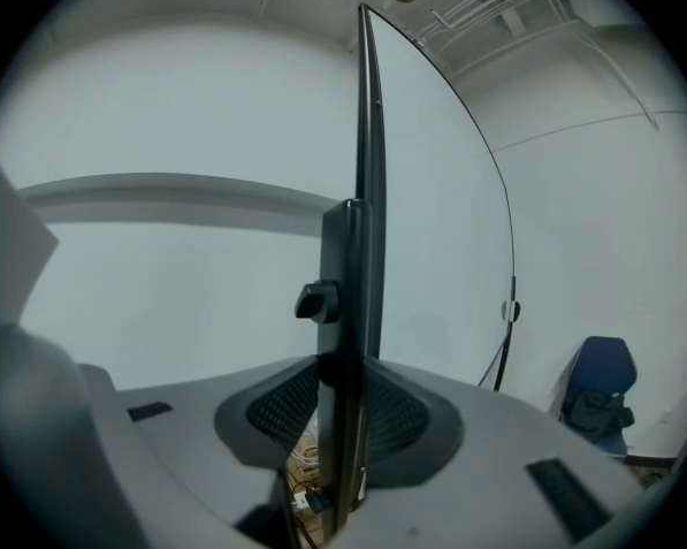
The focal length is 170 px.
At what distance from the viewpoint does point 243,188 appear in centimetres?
60.7

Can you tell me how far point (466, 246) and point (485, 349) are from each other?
789 millimetres

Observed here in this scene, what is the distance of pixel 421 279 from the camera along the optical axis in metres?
1.10

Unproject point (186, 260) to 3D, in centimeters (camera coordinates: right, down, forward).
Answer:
(-63.7, -5.3, 56.6)

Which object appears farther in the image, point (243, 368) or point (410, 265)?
point (410, 265)

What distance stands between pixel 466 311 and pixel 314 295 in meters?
1.41

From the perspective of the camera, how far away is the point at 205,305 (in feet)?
2.00

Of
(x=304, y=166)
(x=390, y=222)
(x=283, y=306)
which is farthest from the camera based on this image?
(x=390, y=222)

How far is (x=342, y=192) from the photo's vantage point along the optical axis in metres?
0.78

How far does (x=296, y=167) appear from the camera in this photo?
0.66 m

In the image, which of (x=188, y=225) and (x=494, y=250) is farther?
(x=494, y=250)

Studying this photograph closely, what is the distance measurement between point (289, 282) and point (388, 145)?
3.460ft

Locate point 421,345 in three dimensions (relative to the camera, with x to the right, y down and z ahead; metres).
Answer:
(0.525, 0.482, 1.069)

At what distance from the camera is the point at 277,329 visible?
30.82 inches

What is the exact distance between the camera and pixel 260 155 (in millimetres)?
580

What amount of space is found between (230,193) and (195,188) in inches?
6.17

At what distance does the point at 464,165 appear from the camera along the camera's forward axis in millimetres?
1159

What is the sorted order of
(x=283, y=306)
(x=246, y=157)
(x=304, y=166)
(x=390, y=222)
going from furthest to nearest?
(x=390, y=222), (x=283, y=306), (x=304, y=166), (x=246, y=157)

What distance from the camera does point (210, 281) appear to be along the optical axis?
0.62m

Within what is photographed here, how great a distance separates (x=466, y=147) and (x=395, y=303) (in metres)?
1.48

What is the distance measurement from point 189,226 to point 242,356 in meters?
0.61

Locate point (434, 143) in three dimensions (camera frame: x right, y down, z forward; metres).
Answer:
(0.737, -1.059, 1.108)

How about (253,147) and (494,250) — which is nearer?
(253,147)
